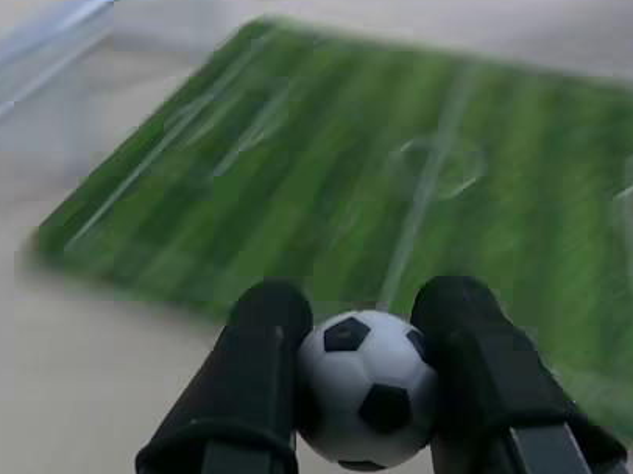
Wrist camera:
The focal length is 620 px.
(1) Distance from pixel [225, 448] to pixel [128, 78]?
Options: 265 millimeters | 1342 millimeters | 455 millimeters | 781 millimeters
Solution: 265 millimeters
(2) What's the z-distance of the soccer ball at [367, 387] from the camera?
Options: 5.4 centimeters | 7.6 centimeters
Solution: 7.6 centimeters
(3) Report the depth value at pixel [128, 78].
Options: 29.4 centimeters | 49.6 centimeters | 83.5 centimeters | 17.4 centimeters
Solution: 29.4 centimeters
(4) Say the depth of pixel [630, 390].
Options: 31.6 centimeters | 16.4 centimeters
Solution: 16.4 centimeters
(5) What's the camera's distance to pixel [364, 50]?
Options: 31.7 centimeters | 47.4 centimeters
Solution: 31.7 centimeters
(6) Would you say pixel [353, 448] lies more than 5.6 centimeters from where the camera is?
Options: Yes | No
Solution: Yes
